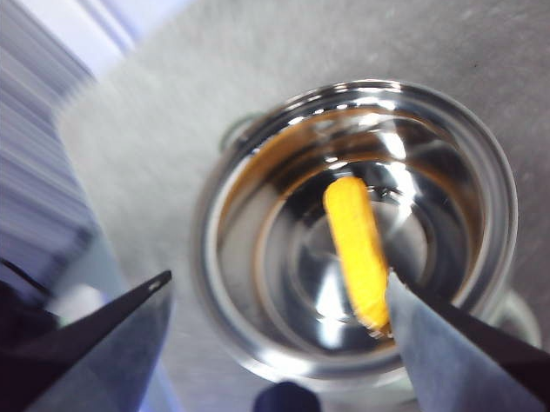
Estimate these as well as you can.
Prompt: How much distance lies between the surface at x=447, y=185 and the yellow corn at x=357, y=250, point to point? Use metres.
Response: 0.092 metres

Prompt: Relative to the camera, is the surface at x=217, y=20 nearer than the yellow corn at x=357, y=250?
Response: no

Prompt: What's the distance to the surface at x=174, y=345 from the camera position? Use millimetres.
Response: 84 millimetres

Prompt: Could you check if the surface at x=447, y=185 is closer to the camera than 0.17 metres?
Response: no

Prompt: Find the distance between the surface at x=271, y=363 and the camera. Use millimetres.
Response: 250 millimetres

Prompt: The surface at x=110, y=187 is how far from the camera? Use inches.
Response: 24.0 inches

